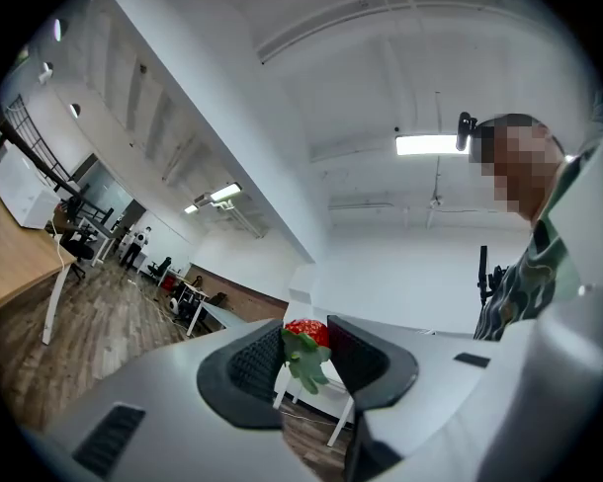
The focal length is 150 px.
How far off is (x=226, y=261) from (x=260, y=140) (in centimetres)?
364.9

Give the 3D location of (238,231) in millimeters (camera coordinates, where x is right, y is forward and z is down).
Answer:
(-2066, 4707, -312)

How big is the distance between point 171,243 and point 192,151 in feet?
12.839

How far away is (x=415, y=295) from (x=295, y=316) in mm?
1762

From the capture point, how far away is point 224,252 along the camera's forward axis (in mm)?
4438

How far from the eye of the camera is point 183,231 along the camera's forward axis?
17.218 ft

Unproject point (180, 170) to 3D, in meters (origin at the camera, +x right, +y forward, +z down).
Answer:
(-3.788, 3.690, -2.226)

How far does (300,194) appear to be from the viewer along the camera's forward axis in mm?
1992

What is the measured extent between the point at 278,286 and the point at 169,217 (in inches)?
216.15

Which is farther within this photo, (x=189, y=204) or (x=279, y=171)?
(x=189, y=204)

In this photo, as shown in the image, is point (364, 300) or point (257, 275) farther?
point (257, 275)

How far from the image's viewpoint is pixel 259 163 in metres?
1.384

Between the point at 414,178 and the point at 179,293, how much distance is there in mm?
6266

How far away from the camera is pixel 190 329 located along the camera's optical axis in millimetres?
2200

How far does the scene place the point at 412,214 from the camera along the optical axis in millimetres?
2046

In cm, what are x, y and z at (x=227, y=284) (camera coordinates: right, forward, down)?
(-194.8, 363.6, 116.2)

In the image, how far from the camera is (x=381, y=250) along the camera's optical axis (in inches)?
87.14

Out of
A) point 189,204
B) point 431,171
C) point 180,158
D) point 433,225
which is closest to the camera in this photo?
point 431,171

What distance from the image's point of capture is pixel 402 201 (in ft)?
6.802

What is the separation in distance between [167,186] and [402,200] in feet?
25.004

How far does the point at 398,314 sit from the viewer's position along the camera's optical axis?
1.604 meters

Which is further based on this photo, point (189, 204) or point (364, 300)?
point (189, 204)

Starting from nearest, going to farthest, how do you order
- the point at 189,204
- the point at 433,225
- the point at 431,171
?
the point at 431,171, the point at 433,225, the point at 189,204
